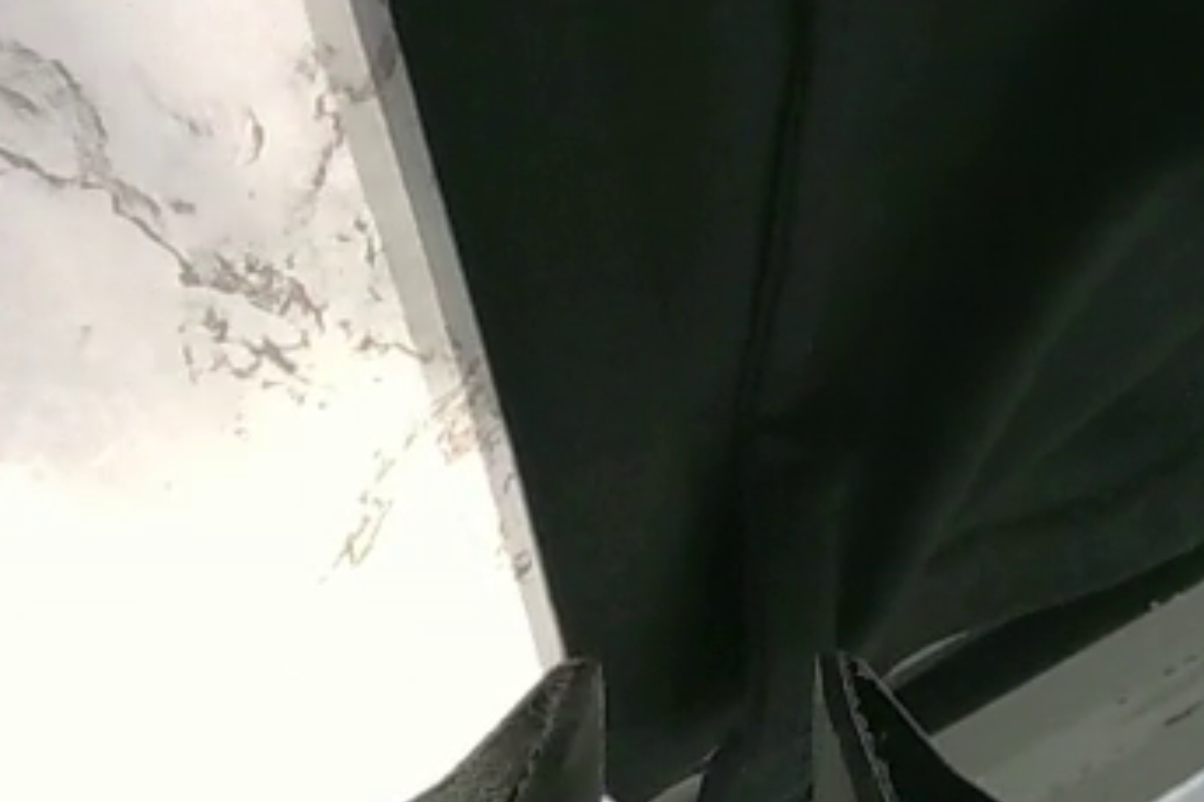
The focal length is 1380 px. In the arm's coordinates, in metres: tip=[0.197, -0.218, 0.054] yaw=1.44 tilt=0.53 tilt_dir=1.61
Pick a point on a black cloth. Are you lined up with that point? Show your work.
Black cloth: at (943, 68)
Going straight down, the gripper lands at: (528, 447)
Error right in the picture ≈ 0.060 m
Error up in the picture ≈ 0.037 m
Picture right, in the arm's axes = (cos(yaw), sin(yaw)) = (cos(1.44), sin(1.44)) = (0.130, 0.991)
Picture up, in the arm's axes = (-sin(yaw), cos(yaw)) = (-0.991, 0.130)
Move = error right * picture right + error up * picture up = 0.060 * (0.130, 0.991) + 0.037 * (-0.991, 0.130) = (-0.029, 0.064) m
New position = tip + move = (0.197, -0.218) + (-0.029, 0.064) = (0.168, -0.154) m
Distance to move = sqrt((-0.029)^2 + 0.064^2) = 0.070 m
Lined up (within 0.02 m)? 0.070 >= 0.02, so no
